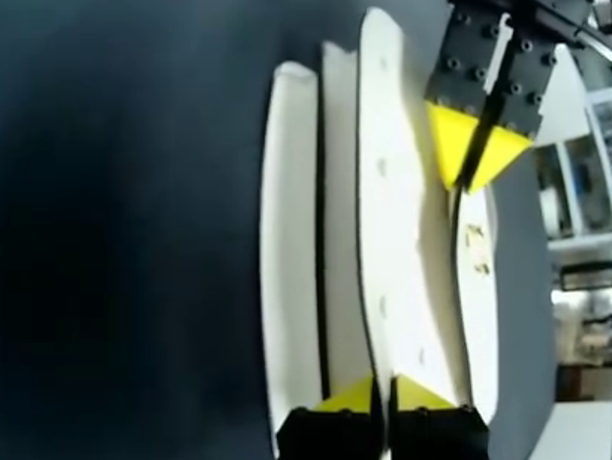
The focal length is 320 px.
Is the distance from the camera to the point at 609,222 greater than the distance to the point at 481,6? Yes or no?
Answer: yes
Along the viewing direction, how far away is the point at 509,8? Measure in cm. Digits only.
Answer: 9.3
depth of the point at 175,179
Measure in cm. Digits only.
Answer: 11.7
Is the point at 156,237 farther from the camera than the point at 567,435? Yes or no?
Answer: no
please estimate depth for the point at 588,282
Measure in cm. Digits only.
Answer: 205.5
